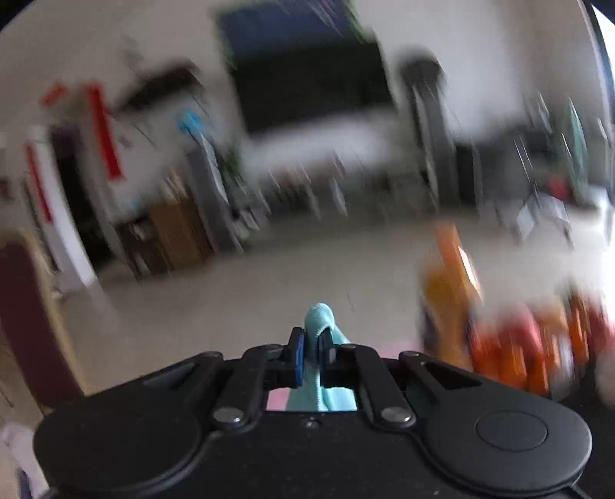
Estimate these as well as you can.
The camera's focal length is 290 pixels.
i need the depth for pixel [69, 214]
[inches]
The depth is 99.3 in.
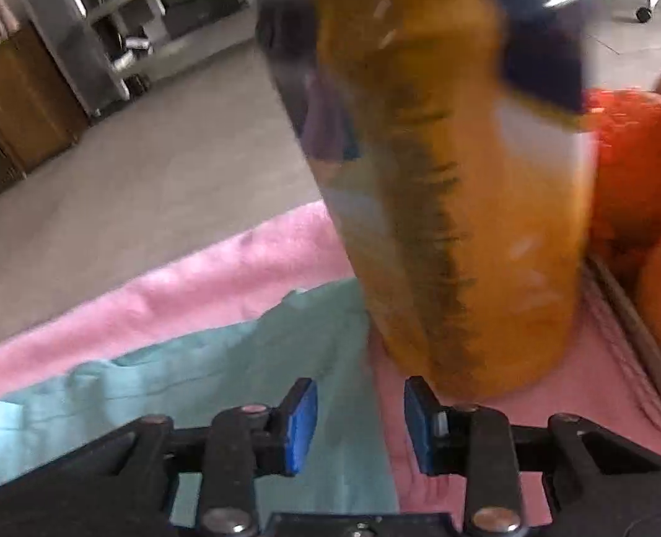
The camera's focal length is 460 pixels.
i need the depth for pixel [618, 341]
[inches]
The depth is 6.6 in.
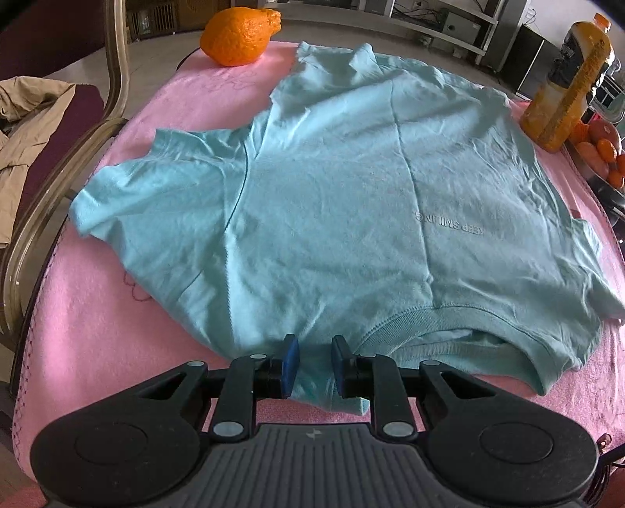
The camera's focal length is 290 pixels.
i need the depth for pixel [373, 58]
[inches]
The depth is 13.3 in.
